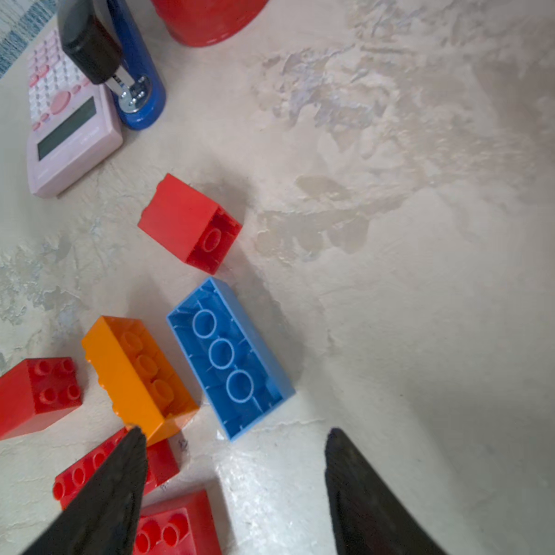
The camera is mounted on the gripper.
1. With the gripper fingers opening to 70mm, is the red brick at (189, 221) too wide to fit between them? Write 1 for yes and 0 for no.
0
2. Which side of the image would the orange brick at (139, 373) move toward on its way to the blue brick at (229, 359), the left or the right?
right
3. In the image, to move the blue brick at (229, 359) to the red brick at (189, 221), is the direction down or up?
up
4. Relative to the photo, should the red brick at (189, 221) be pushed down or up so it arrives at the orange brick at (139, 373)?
down
